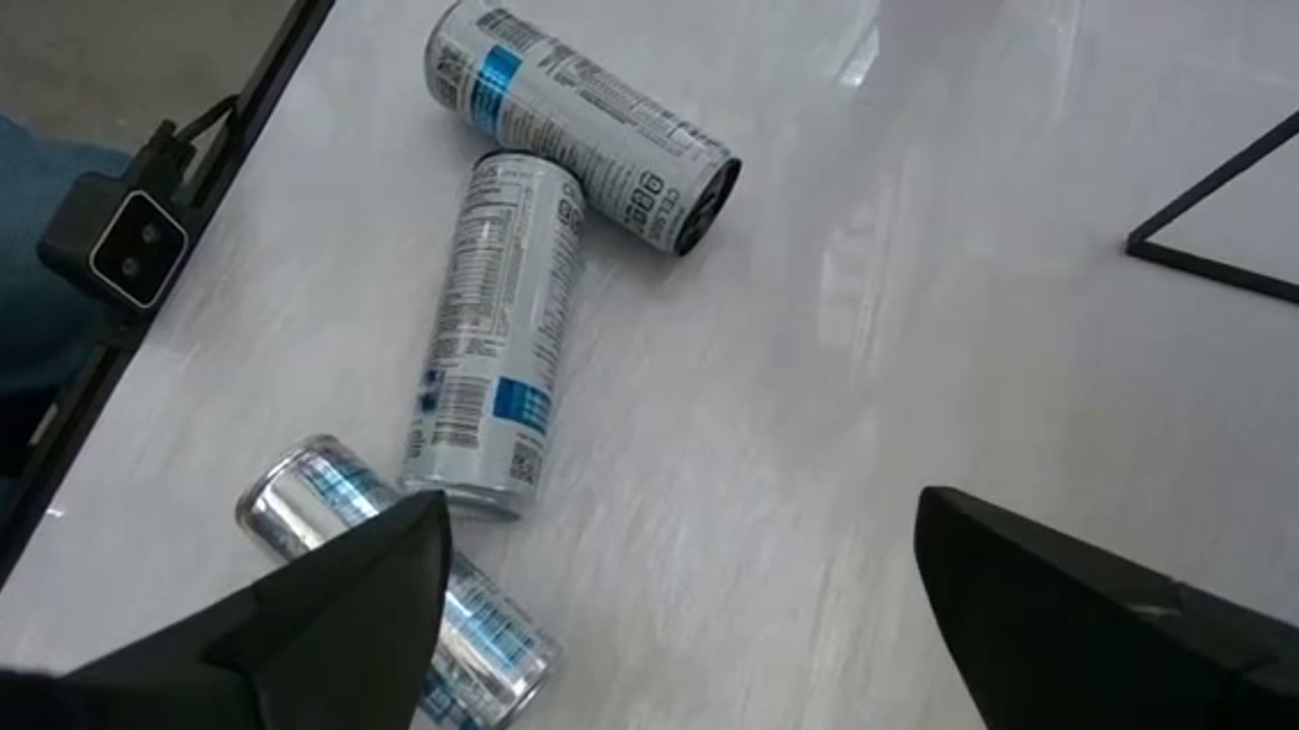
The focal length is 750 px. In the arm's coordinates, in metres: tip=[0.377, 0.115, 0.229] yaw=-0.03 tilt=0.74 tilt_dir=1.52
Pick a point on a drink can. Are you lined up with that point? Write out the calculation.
Drink can: at (487, 391)
Going straight down, the gripper lands at: (621, 650)
Error right in the picture ≈ -0.056 m
Error up in the picture ≈ 0.095 m
Picture right, in the arm's axes = (cos(yaw), sin(yaw)) = (cos(-0.03), sin(-0.03)) = (1.000, -0.030)
Picture up, in the arm's axes = (-sin(yaw), cos(yaw)) = (0.030, 1.000)
Move = error right × picture right + error up × picture up = -0.056 × (1.000, -0.030) + 0.095 × (0.030, 1.000) = (-0.053, 0.097) m
Target = tip + move = (0.377, 0.115) + (-0.053, 0.097) = (0.324, 0.212) m
Distance to move = √((-0.053)² + 0.097²) = 0.111 m
Lined up (within 0.02 m)? 0.111 ≥ 0.02, so no
